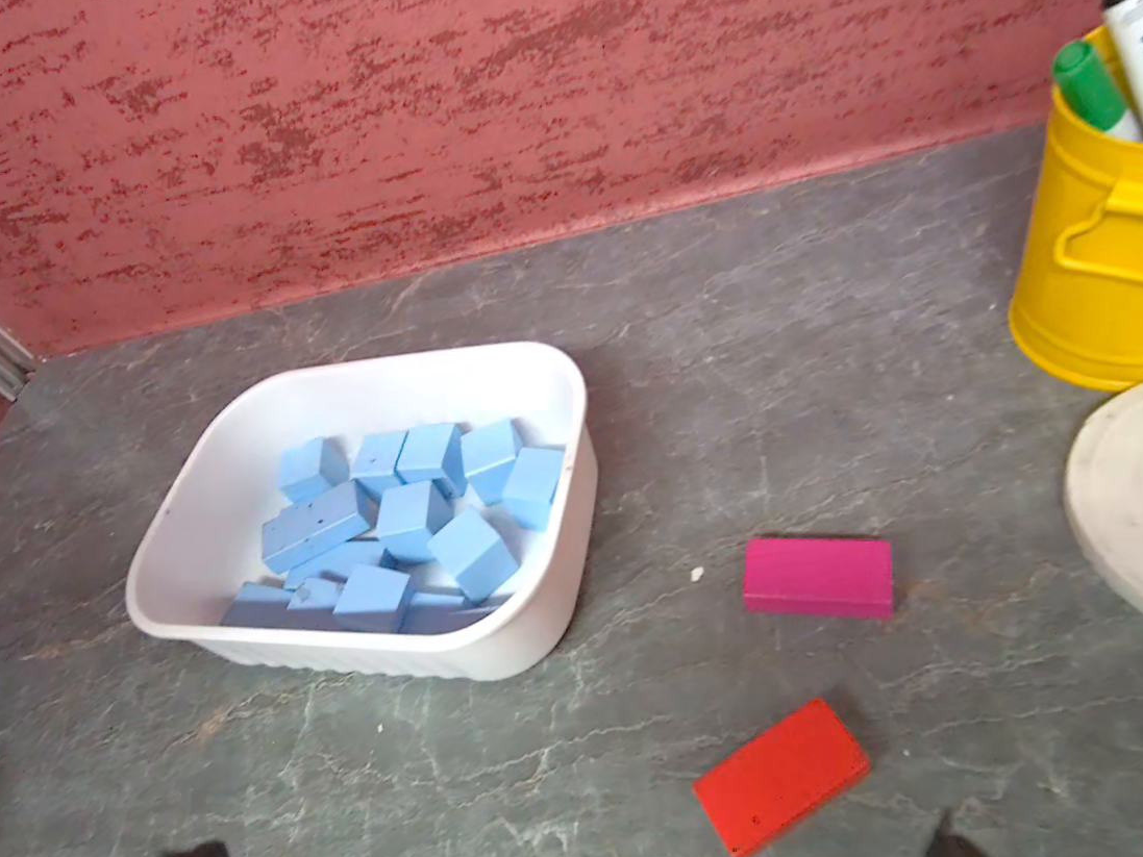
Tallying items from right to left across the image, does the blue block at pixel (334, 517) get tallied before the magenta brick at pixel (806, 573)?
no
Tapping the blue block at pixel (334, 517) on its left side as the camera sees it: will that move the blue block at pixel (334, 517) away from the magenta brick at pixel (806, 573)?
no
